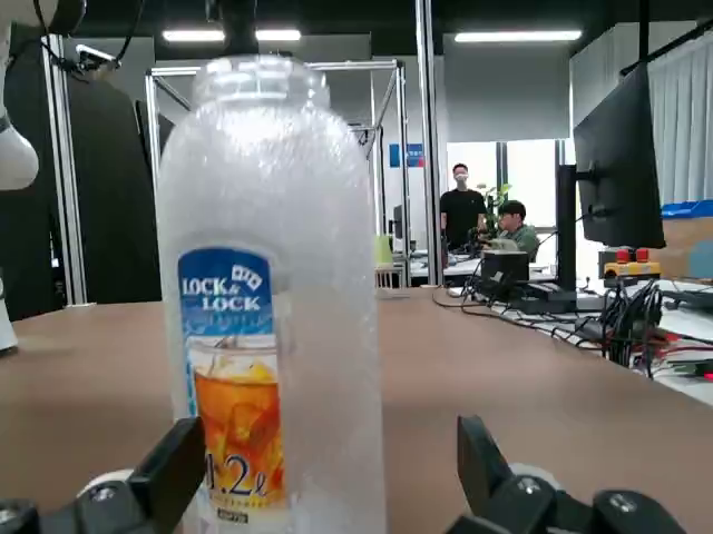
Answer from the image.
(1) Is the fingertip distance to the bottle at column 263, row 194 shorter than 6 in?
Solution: yes
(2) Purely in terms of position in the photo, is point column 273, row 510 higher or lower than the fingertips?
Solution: lower
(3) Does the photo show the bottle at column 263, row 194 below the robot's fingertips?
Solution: no
